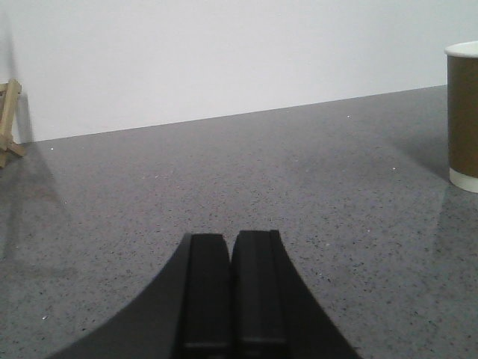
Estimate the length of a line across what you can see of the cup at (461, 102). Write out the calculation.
Actual size ≈ 14.0 cm
Opposite edges: (461, 43), (461, 188)
Size in the image = 188 - 43 = 145 px
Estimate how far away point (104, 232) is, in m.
0.37
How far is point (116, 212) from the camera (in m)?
0.41
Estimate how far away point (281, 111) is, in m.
0.71
